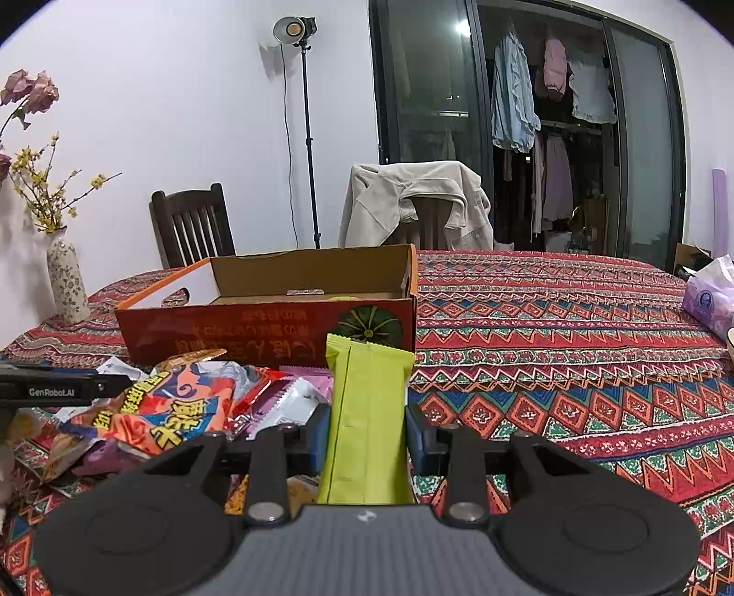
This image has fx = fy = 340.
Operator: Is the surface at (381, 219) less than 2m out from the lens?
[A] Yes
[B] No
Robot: A
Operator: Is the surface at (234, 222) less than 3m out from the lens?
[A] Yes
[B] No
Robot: A
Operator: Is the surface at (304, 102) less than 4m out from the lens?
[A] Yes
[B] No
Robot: A
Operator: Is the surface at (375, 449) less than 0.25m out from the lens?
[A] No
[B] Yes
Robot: B
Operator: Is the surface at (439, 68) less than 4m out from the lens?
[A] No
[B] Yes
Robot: B
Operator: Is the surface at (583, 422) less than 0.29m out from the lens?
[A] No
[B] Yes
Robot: B
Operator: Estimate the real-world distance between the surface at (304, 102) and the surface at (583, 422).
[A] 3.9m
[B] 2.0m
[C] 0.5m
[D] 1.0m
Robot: B
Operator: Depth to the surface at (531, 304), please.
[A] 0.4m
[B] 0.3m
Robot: A
